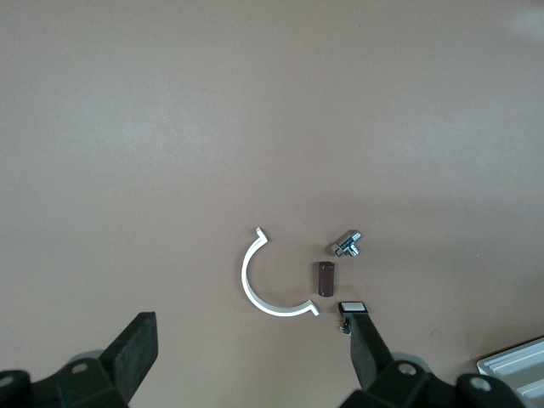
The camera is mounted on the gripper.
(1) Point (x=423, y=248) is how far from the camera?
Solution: 63.5 cm.
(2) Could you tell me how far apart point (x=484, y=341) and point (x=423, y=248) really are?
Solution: 24.3 cm.
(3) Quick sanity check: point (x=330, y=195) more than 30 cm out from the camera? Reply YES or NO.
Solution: YES.
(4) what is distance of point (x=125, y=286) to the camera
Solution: 62.5 cm.
